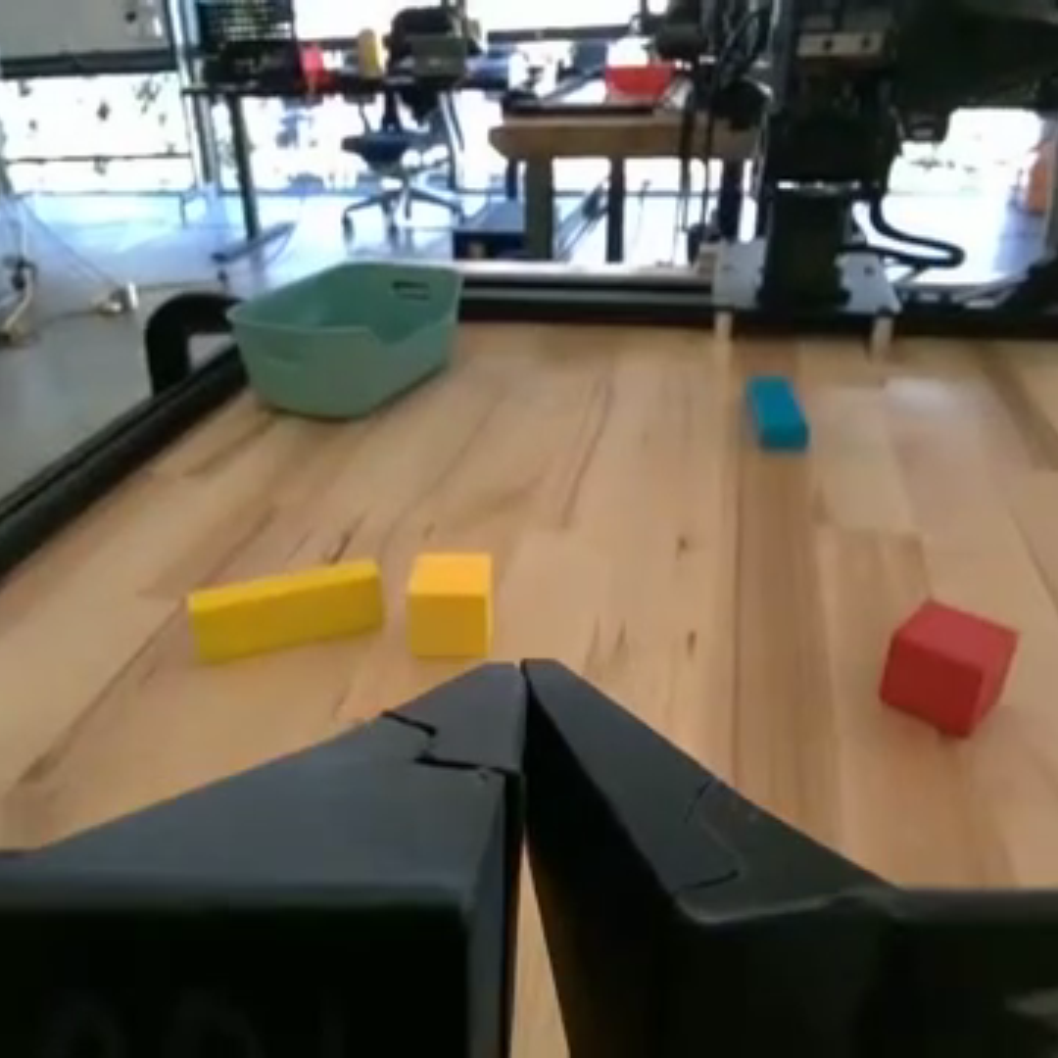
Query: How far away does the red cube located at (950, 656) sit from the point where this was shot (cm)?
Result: 30.8 cm
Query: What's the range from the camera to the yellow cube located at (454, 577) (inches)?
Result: 14.3 in
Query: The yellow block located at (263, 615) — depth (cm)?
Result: 37.1 cm
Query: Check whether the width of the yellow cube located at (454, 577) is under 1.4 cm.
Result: no
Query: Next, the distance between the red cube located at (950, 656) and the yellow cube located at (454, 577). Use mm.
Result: 171 mm
